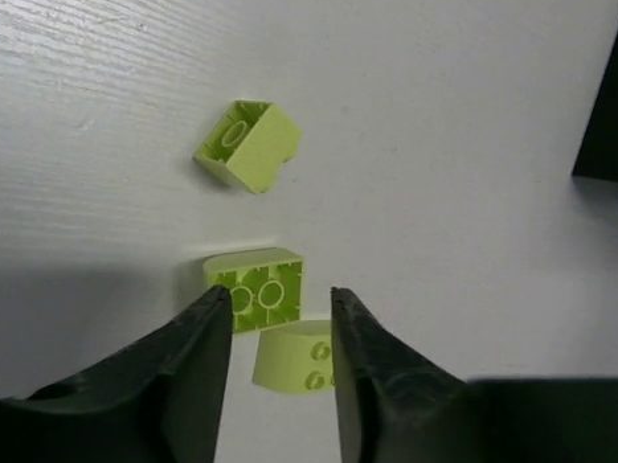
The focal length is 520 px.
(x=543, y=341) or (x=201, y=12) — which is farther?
(x=543, y=341)

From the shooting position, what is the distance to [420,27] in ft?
0.896

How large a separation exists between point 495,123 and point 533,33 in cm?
6.1

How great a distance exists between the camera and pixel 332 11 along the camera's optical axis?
24.1cm

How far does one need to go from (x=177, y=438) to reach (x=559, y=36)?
356 mm

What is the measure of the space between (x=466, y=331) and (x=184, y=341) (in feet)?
0.971

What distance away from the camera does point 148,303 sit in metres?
0.222

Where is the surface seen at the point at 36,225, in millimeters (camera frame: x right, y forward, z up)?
(-101, 189, 2)

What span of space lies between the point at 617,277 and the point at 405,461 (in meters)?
0.505

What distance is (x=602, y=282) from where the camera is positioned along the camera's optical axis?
1.515ft

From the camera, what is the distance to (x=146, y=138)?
0.205 m

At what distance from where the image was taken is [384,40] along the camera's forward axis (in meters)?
0.262

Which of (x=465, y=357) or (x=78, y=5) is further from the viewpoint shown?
(x=465, y=357)

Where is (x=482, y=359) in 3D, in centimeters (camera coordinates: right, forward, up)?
(12.6, 37.9, -9.3)

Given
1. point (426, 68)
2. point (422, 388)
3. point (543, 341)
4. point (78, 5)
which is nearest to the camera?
point (422, 388)

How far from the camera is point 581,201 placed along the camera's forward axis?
1.340ft

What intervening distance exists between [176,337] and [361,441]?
0.042 metres

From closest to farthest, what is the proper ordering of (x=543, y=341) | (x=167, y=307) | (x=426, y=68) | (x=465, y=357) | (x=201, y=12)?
(x=201, y=12) → (x=167, y=307) → (x=426, y=68) → (x=465, y=357) → (x=543, y=341)

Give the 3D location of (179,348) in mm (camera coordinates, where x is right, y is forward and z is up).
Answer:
(-24, 95, -22)

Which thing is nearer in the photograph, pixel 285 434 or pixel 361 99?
pixel 361 99

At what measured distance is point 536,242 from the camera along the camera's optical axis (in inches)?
15.12

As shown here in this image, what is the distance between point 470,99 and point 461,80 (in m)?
0.015

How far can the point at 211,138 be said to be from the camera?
0.717 ft
